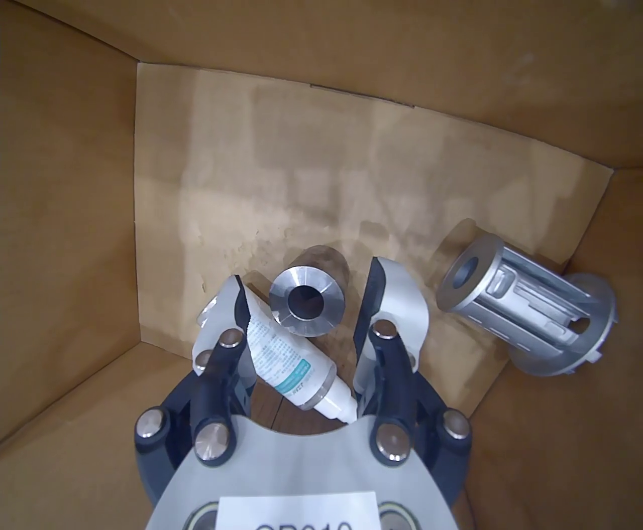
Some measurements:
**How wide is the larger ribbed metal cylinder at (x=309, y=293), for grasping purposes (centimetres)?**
The larger ribbed metal cylinder at (x=309, y=293): about 4 centimetres.

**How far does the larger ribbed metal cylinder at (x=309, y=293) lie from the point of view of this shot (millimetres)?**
That's 128 millimetres.

